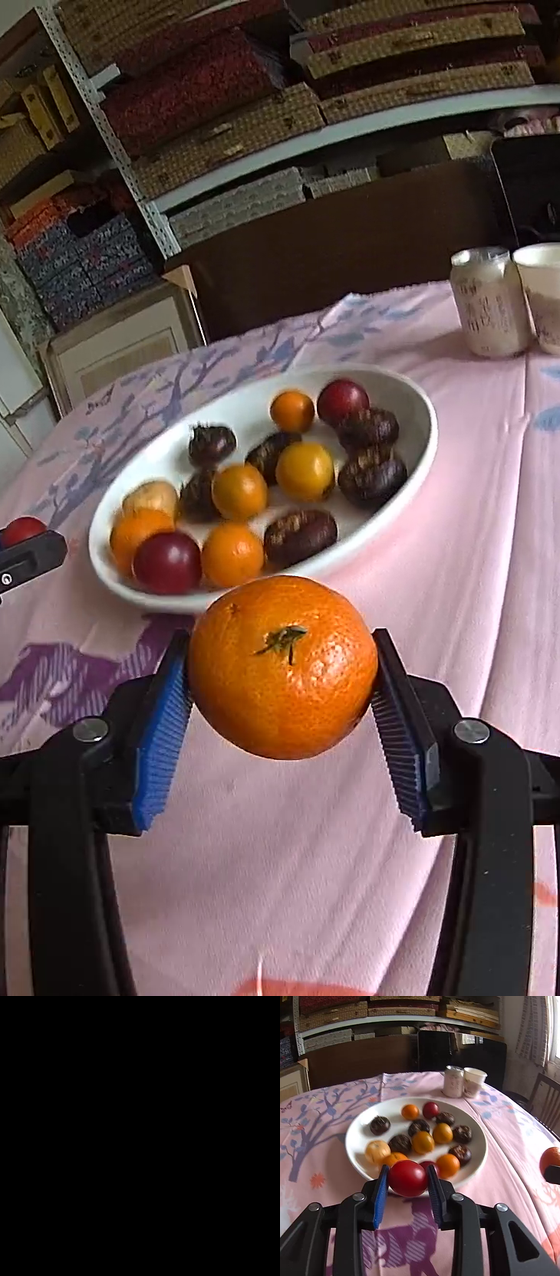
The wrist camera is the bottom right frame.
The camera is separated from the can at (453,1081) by 41.0 cm.
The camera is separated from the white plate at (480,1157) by 23.0 cm.
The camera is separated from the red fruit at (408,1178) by 10.4 cm.
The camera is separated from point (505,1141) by 29.8 cm.
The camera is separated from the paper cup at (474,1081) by 40.9 cm.
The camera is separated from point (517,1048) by 102.8 cm.
